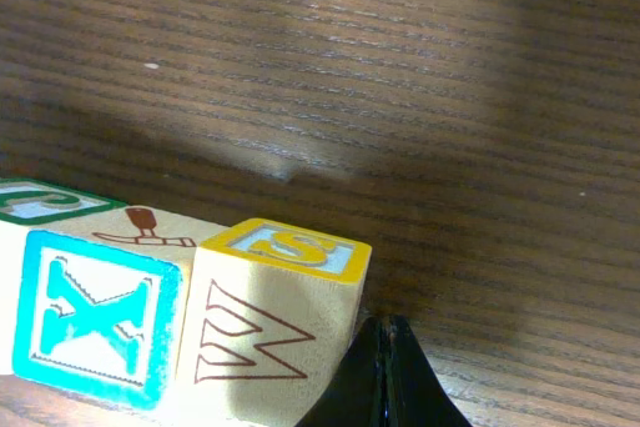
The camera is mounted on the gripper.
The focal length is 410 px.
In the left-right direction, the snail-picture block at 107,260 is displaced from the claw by 5 cm to the left.
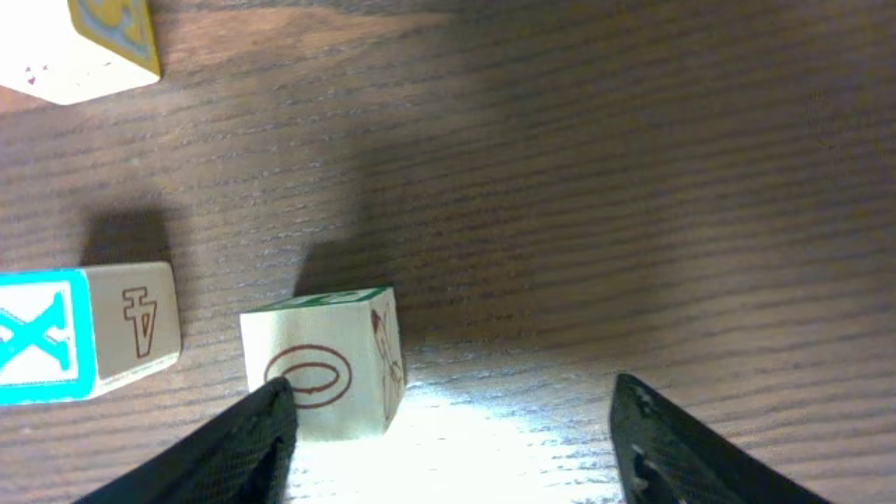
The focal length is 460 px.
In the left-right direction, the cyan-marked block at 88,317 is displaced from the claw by 8 cm to the left.
